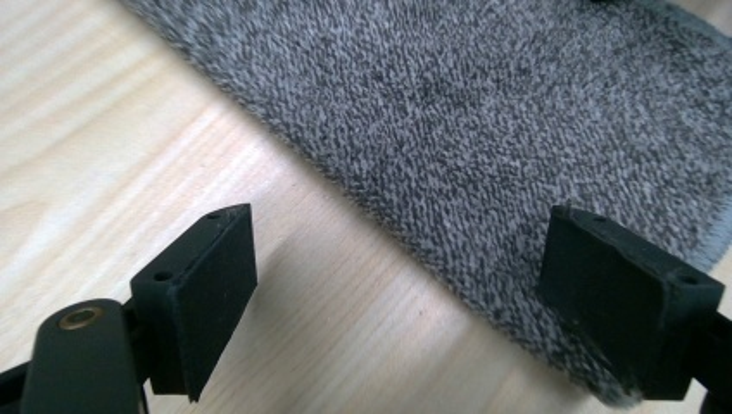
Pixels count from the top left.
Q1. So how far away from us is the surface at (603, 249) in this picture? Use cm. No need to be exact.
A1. 7 cm.

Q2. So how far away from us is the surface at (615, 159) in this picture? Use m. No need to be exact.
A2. About 0.10 m from the camera.

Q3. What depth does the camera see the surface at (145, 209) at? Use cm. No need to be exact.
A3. Close to 11 cm.

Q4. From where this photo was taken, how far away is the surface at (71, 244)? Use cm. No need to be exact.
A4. That's 11 cm.

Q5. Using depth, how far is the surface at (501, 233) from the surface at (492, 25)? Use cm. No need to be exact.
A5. My estimate is 7 cm.

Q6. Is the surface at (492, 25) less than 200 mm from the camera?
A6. yes

